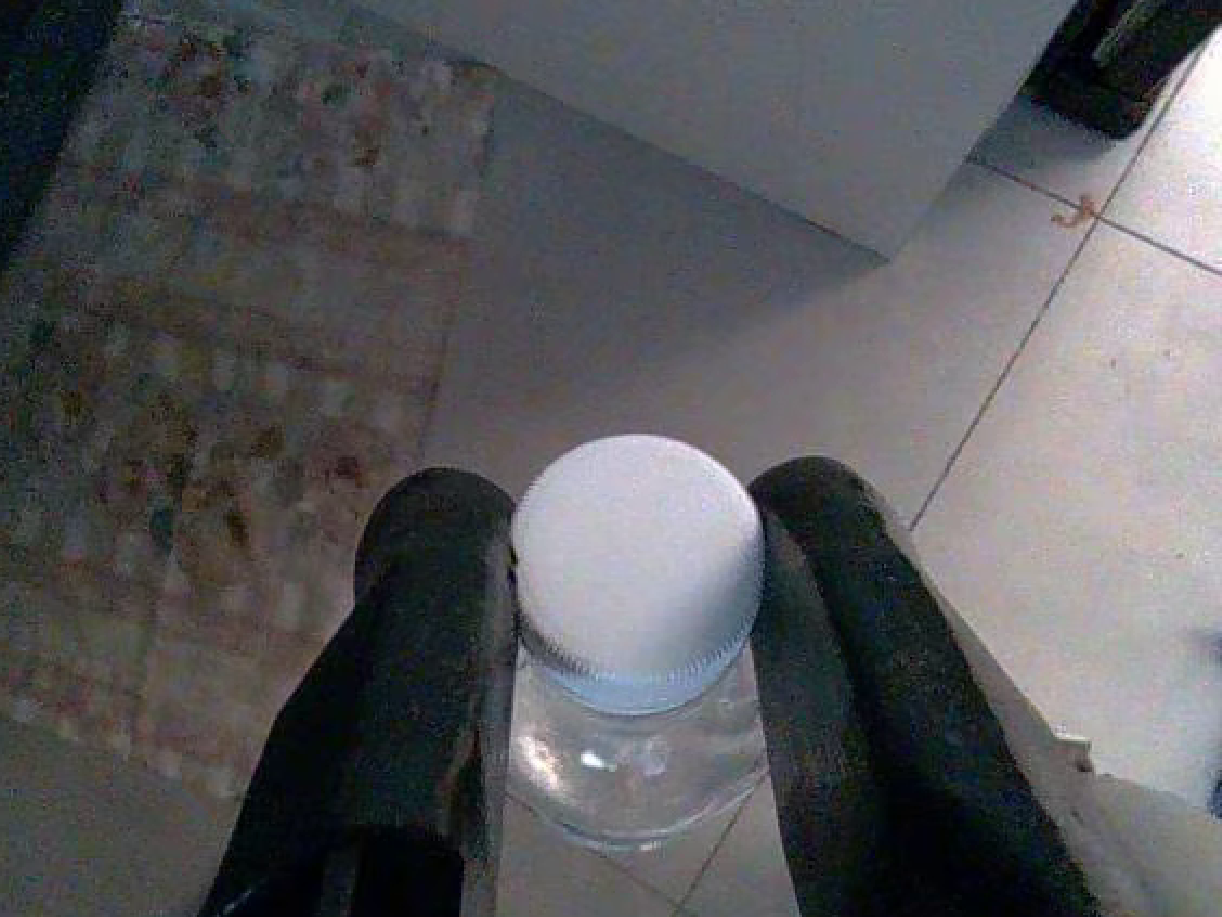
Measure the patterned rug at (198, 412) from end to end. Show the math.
Real size ~ 60.1 cm
Edge pixels: (115, 754), (290, 35)
Size in pixels = sqrt((290 - 115)**2 + (754 - 35)**2) = 740 px
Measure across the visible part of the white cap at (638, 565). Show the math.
Real size ~ 2.9 cm
Edge pixels: (638, 436), (638, 712)
Size in pixels = 712 - 436 = 276 px
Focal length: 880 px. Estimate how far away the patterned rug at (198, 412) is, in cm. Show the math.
Distance from the camera = focal length * real size / size in pixels = 880 * 60.1 / 740 = 71.5 cm
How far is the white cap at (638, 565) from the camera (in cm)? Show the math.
Distance from the camera = focal length * real size / size in pixels = 880 * 2.9 / 276 = 9.2 cm
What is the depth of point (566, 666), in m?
0.089
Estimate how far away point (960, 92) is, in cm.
36.1
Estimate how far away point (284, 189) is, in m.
0.701
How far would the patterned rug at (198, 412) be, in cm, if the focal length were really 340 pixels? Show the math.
Distance from the camera = focal length * real size / size in pixels = 340 * 60.1 / 740 = 27.6 cm
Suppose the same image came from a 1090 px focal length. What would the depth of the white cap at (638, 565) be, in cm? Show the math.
Distance from the camera = focal length * real size / size in pixels = 1090 * 2.9 / 276 = 11.5 cm
